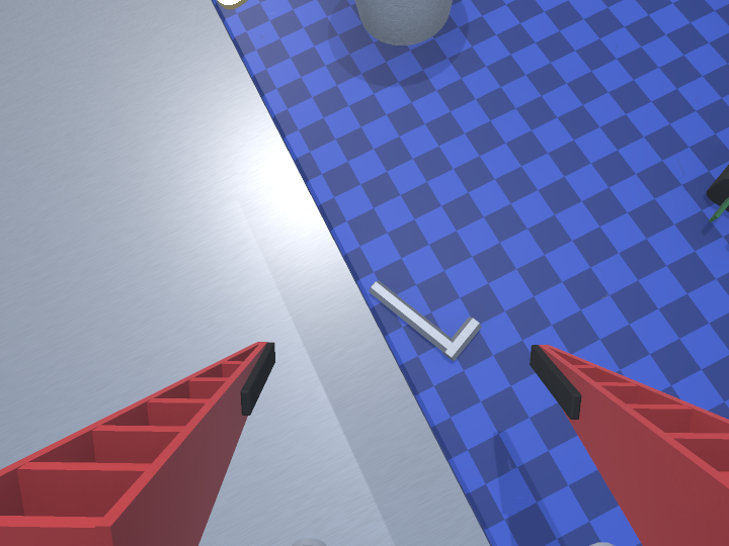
From this vantage point, how far off is the hex key @ (426, 326) in centimetres? -> Roughly 24.4 centimetres
Let me know the depth of the spot at (97, 398). In centimetres, please. -> Roughly 99.0 centimetres
I want the depth gap: how far behind the spot at (682, 264) is the spot at (171, 347) in centimetres? -> Roughly 75.9 centimetres
Where along the depth axis is the spot at (306, 306), counting from the camera in centimetres? -> Roughly 100.6 centimetres
The spot at (576, 61) is how far from the camera in centimetres? -> Roughly 28.7 centimetres
How far away does the spot at (669, 86) sit from the point where this was shot in centimetres? -> Roughly 27.7 centimetres
